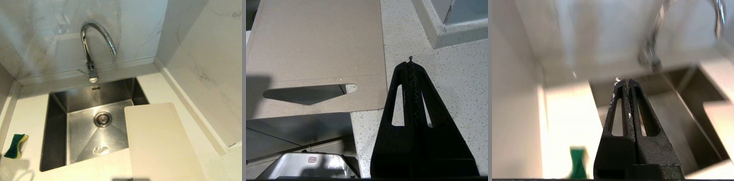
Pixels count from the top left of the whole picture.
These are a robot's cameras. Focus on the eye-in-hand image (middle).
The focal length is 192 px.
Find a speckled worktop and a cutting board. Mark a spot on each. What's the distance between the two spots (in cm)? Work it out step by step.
Speckled worktop: at (467, 101), depth ~ 31.6 cm
Cutting board: at (318, 33), depth ~ 38.2 cm
Difference in the image plane ~ 29.9 cm
Depth difference = 38.2 - 31.6 = 6.6 cm
Straight-line distance = sqrt(difference in the image plane**2 + depth difference**2) = sqrt(29.9**2 + 6.6**2) = 30.6 cm
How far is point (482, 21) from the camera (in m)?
0.34
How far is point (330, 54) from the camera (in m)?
0.36
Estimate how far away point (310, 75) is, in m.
0.34
